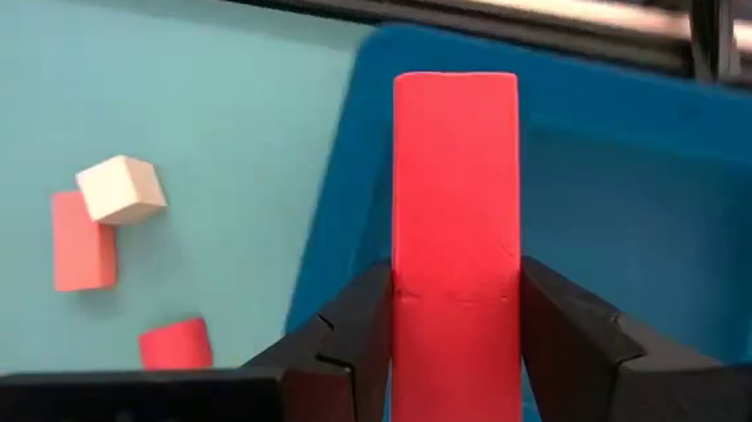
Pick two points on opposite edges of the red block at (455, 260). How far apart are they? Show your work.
Physical span ≈ 2.8 cm
Endpoints: (392, 260), (520, 260)
Span in pixels = 520 - 392 = 128 px
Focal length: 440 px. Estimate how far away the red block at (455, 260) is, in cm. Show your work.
Distance from the camera = focal length × physical span / span in pixels = 440 × 2.8 / 128 = 9.6 cm
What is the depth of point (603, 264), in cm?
25.5
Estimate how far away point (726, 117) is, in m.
0.216
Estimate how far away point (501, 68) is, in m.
0.222
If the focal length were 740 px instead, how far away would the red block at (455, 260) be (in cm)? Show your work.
Distance from the camera = focal length × physical span / span in pixels = 740 × 2.8 / 128 = 16.2 cm
